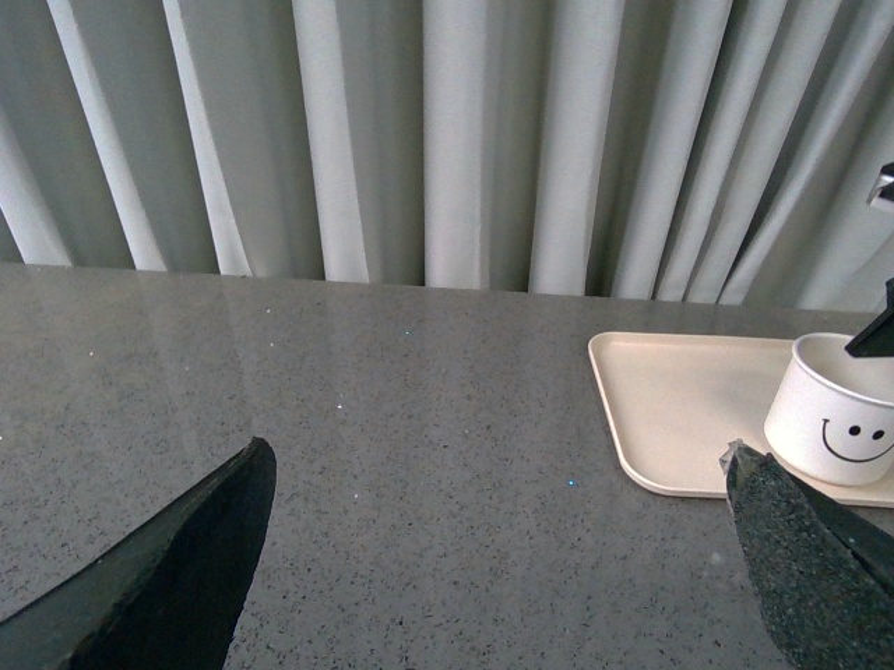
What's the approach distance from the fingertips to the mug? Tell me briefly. For the fingertips to be even with the mug, the arm must advance 22.3 centimeters.
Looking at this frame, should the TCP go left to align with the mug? no
